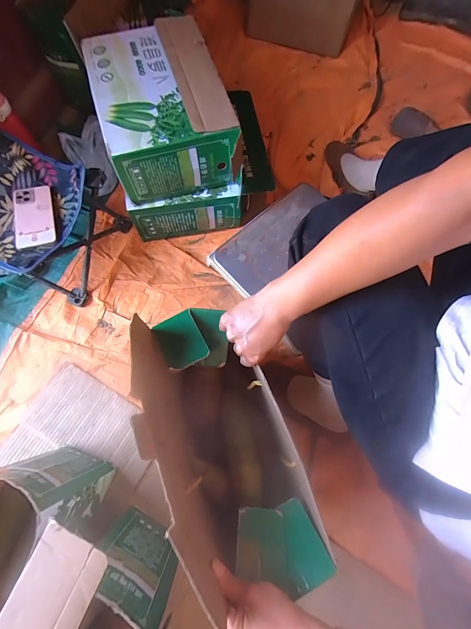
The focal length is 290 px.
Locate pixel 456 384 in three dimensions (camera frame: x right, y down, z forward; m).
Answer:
(0.239, 0.075, 0.315)

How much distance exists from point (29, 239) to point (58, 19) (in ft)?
1.78

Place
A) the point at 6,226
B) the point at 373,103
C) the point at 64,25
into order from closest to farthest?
the point at 6,226 → the point at 64,25 → the point at 373,103

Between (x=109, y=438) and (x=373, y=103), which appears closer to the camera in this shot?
(x=109, y=438)

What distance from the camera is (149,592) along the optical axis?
1.345ft

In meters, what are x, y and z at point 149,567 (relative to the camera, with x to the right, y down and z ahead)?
(-0.134, 0.395, 0.456)

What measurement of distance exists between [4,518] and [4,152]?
2.371 feet

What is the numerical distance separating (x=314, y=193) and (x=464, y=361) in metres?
0.57

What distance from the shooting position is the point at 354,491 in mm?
595

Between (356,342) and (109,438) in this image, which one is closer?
(356,342)

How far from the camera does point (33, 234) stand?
0.59 metres

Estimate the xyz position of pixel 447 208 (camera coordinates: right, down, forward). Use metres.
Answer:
(0.165, -0.082, 0.226)

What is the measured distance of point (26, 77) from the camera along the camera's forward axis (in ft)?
2.60

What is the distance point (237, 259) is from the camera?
0.69 m

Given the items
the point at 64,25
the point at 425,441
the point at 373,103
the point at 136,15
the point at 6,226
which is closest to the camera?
the point at 425,441

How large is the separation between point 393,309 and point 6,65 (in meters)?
1.11

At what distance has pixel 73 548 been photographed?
35.7 cm

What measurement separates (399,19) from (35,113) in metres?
1.39

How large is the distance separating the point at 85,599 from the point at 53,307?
0.60m

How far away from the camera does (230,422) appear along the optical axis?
20.93 inches

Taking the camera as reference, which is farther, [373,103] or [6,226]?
[373,103]

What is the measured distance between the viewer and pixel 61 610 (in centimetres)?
34.5

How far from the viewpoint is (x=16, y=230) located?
590 millimetres
